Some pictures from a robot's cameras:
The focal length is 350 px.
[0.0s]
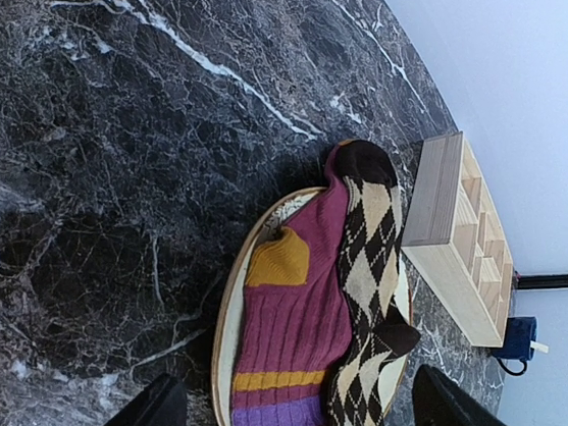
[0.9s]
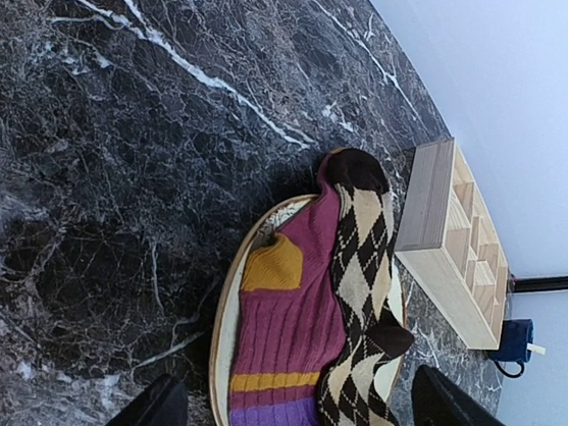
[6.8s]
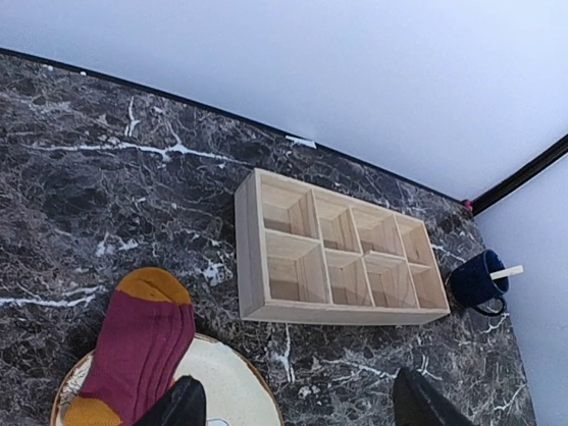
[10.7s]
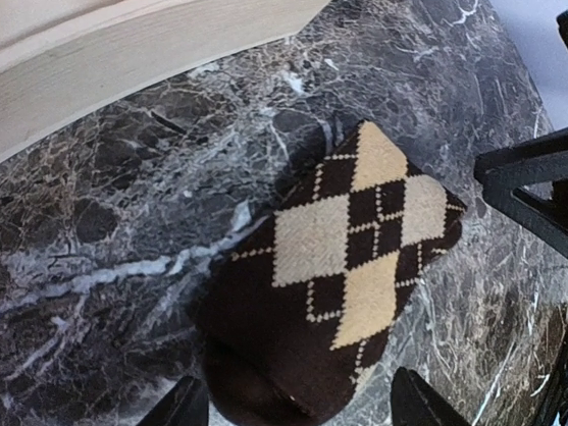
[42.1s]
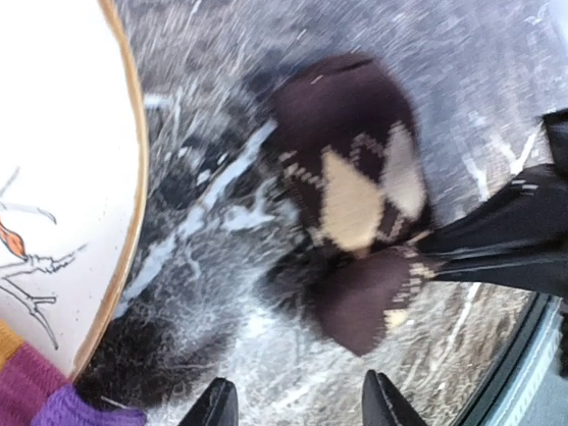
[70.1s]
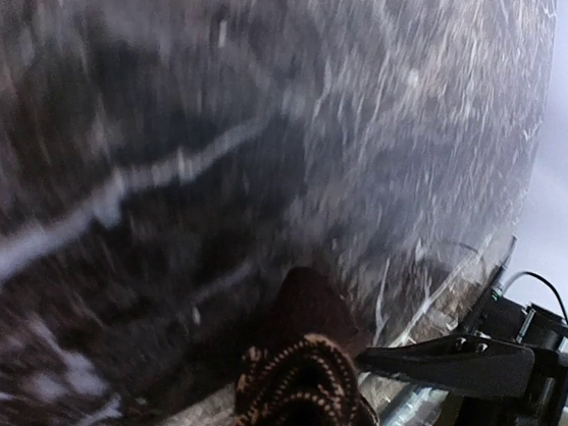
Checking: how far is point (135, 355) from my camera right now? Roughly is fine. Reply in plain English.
The depth is 7cm.
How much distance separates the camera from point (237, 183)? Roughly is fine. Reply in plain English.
It's 8cm away.
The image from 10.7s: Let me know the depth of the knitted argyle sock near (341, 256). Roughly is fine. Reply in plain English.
Approximately 14cm.
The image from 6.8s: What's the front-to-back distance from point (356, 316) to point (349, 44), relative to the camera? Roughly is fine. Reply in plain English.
Point (349, 44) is 6cm farther back.
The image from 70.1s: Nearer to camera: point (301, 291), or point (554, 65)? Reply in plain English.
Pretty sure it's point (301, 291).
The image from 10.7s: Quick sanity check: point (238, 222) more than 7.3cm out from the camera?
yes
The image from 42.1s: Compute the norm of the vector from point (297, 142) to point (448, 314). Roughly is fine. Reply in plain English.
Around 15cm, point to point.
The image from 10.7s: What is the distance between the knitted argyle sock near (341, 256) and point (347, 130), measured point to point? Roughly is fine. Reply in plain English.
Around 7cm.
